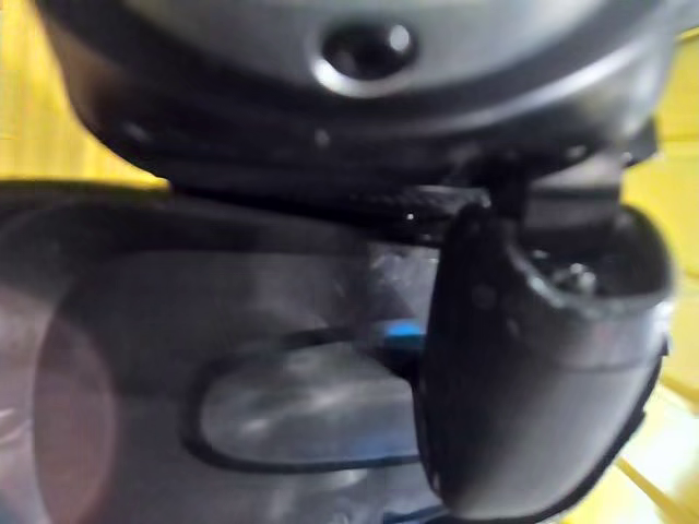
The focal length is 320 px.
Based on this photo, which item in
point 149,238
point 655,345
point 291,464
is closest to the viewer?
point 655,345

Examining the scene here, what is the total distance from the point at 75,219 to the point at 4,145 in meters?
0.078

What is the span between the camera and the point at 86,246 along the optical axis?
6.5cm

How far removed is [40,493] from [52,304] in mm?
44

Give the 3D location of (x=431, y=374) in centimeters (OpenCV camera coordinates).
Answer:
(1.5, 2.1, 7.1)

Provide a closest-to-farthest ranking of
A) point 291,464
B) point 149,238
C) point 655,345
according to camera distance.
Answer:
1. point 655,345
2. point 149,238
3. point 291,464

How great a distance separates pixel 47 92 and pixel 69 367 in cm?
10.0

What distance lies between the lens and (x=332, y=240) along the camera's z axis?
83 mm

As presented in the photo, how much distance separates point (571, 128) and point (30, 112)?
0.509 feet

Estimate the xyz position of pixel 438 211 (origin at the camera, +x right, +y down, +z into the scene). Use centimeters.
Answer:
(1.6, -1.5, 7.1)

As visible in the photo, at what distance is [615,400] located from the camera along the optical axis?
52 millimetres

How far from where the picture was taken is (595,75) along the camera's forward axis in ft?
0.143

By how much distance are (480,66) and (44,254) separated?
8.3 centimetres

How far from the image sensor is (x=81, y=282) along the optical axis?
6.7 cm

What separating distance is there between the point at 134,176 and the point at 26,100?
3.7 centimetres

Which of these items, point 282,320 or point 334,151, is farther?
point 282,320

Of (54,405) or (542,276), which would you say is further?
(54,405)

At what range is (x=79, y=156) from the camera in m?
0.116

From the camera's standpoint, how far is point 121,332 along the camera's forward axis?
0.072m

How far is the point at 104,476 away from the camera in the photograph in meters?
0.076

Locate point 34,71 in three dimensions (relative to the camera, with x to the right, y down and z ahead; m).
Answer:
(-0.108, -0.068, 0.103)

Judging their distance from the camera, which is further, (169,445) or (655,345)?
(169,445)

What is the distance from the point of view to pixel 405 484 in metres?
0.100
